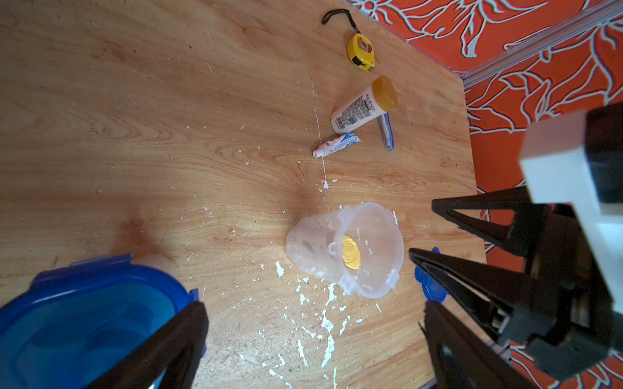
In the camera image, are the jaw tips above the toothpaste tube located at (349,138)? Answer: No
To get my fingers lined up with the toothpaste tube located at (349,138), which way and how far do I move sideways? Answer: Right: 5.9 cm
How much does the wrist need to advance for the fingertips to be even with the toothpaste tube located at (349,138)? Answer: 30.7 cm
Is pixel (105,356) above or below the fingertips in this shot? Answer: Below
